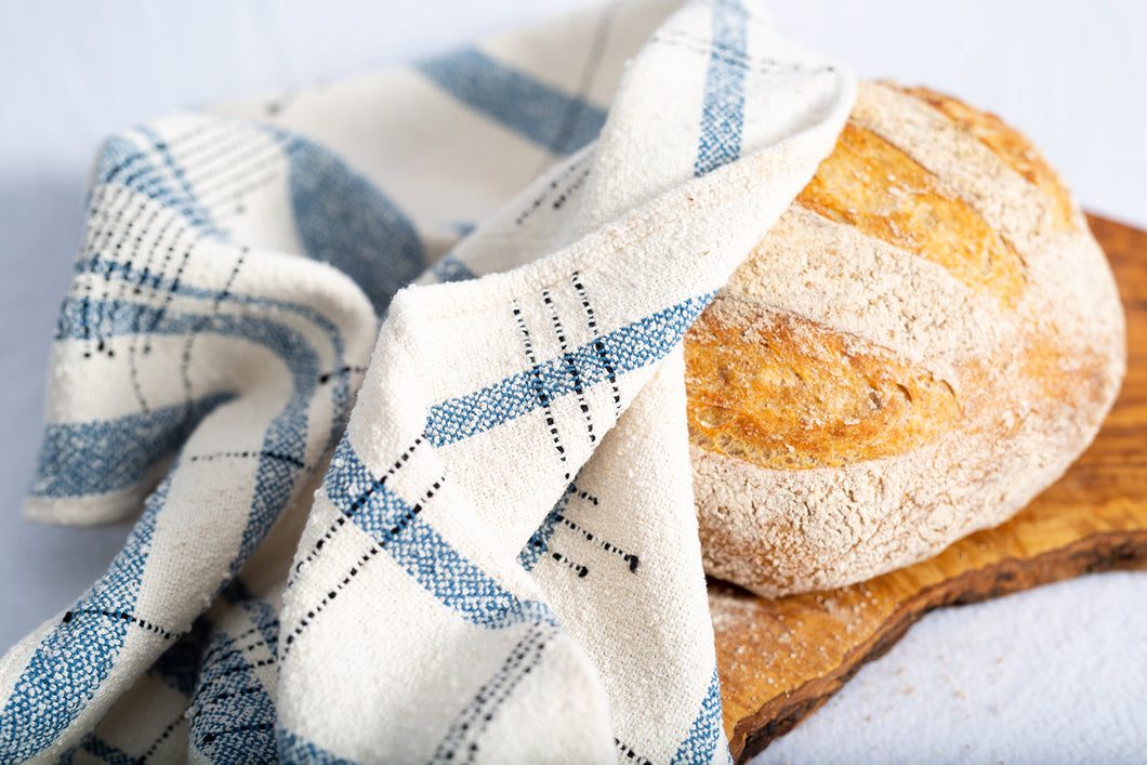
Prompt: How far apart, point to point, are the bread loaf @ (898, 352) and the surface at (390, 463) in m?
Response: 0.174 m.

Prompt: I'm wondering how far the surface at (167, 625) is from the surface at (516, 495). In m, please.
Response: 0.128 m.

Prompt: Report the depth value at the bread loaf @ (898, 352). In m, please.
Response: 0.395 m.

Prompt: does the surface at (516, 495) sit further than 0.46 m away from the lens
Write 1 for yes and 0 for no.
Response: 0

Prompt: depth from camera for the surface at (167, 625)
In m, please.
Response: 0.387 m.

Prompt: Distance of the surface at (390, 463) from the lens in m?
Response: 0.346 m.

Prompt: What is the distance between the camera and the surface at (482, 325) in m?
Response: 0.368 m.

